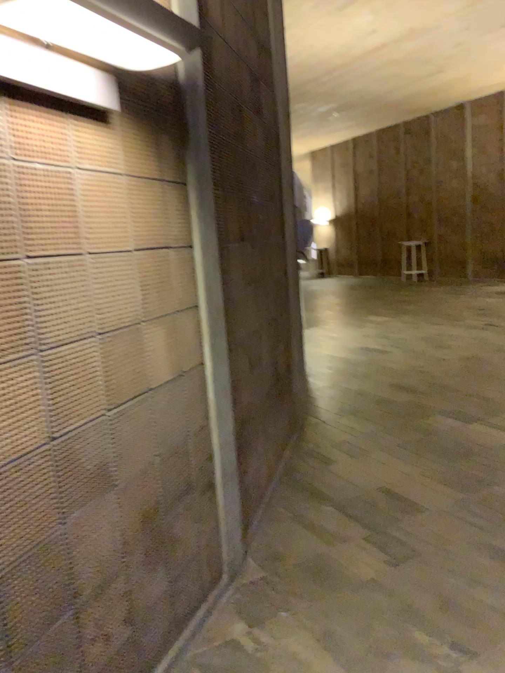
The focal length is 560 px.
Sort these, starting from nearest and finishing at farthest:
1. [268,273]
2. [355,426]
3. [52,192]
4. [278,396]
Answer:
[52,192] → [268,273] → [278,396] → [355,426]

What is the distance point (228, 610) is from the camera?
93.2 inches

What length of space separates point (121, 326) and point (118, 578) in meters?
0.84

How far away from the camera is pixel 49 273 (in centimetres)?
156

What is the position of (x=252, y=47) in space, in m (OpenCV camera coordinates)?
(0.01, -1.80, 3.57)

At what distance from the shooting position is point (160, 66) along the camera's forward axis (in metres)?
1.68

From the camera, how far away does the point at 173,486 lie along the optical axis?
2227 millimetres

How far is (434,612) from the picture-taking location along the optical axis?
227 centimetres

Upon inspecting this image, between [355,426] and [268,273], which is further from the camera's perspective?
[355,426]

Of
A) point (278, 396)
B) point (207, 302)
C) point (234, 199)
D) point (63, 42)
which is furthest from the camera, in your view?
point (278, 396)

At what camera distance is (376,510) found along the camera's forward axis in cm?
312

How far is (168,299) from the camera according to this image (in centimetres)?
220

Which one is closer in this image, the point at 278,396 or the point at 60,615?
the point at 60,615

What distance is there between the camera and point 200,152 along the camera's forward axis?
7.99ft

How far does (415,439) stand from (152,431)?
2.60 metres

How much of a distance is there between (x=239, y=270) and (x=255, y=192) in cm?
63

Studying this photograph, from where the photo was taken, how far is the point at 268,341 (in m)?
3.79

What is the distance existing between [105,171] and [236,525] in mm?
1855

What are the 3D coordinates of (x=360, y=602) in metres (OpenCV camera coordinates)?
(0.46, 1.16, 2.37)

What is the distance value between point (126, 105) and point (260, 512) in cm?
225

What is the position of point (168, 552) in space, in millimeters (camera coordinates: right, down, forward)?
(-323, 869, 2176)

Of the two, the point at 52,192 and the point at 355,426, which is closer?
the point at 52,192

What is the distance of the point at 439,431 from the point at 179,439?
2.61 m
